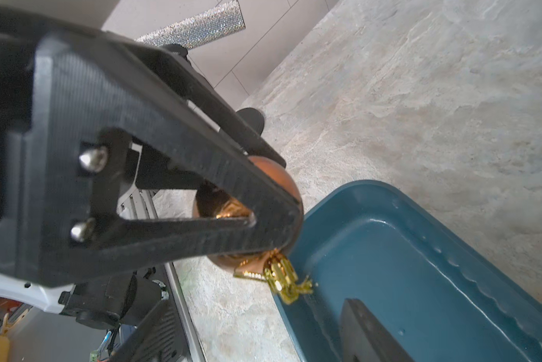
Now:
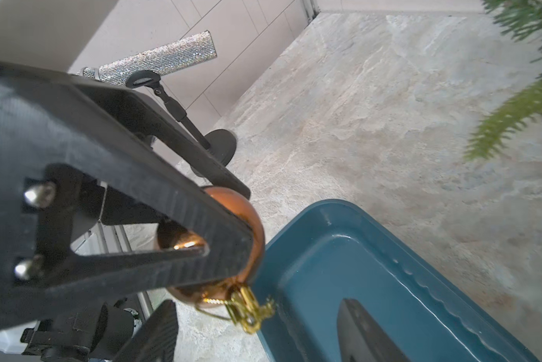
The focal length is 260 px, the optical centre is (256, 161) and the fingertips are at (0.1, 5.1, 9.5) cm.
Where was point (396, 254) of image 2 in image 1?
[440, 242]
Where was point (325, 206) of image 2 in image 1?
[358, 187]
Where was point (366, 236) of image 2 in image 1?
[404, 221]
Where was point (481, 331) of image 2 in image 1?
out of view
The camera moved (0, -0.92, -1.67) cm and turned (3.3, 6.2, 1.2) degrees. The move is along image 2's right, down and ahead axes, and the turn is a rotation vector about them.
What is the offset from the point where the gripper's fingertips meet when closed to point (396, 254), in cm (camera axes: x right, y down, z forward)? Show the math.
Match in image 1: (440, 242)
Lens distortion: small
With the camera's turn undone = (440, 242) rotated by (-3.3, -6.2, -1.2) degrees = (405, 249)
Shift in x = 405 - 396 = 9 px, too small to triangulate
Depth: about 27.5 cm
Right of the camera: about 14.8 cm
Down from the camera: about 9.2 cm
From the fingertips = (right, down, depth) - fingertips = (14.8, 9.2, 27.5) - (0.1, 5.1, 9.5) = (14.7, 4.1, 18.0) cm
Between the fingers? no
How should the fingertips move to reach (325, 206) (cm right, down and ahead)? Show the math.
Match in image 1: (358, 187)
Lens distortion: small
With the camera's turn undone = (358, 187) rotated by (-3.3, -6.2, -1.2) degrees = (328, 199)
Shift in y = 199 - 206 = -7 px, too small to triangulate
Depth: about 32.0 cm
Right of the camera: about 8.4 cm
Down from the camera: about 5.2 cm
From the fingertips = (right, down, depth) - fingertips = (8.4, 5.2, 32.0) - (0.1, 5.1, 9.5) = (8.3, 0.1, 22.5) cm
Between the fingers? no
